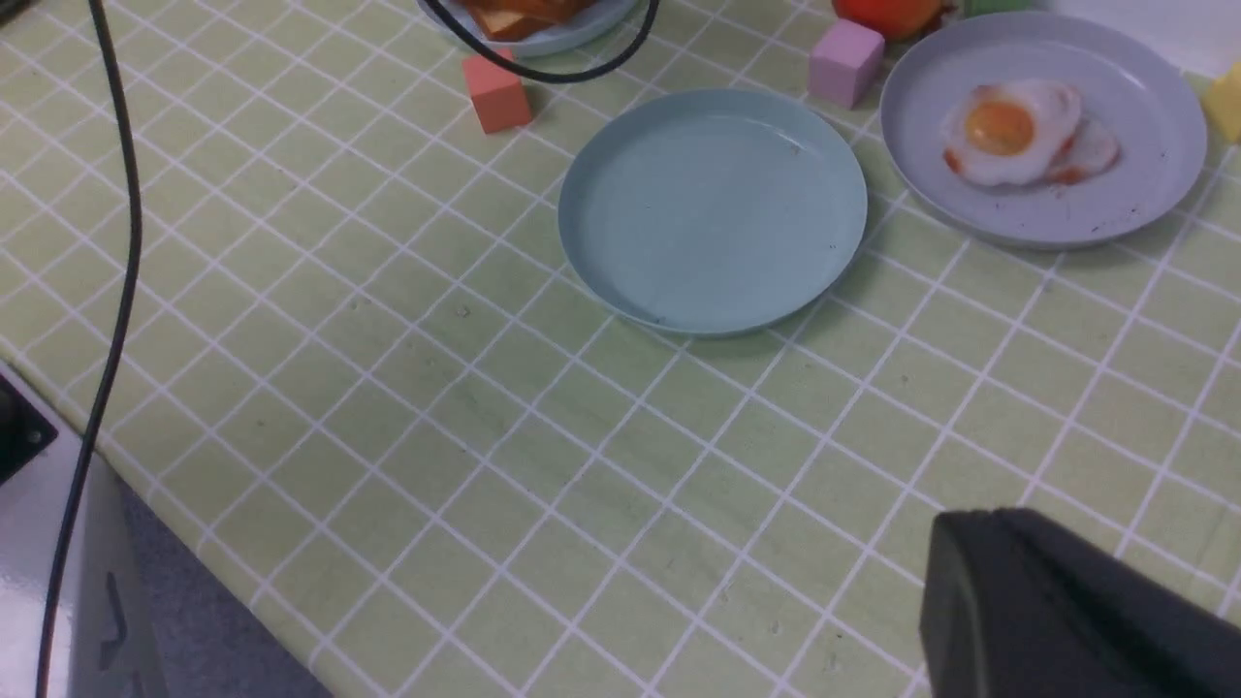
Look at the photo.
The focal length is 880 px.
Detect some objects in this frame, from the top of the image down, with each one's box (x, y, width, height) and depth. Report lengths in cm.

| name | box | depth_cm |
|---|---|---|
| gray bread plate | [880, 12, 327, 237] | 54.0 |
| pink block | [808, 19, 76, 90] | 55.6 |
| red block | [462, 49, 70, 85] | 58.7 |
| fried egg | [941, 79, 141, 107] | 53.1 |
| light blue plate | [558, 90, 310, 246] | 55.0 |
| fried egg | [1046, 115, 75, 70] | 53.4 |

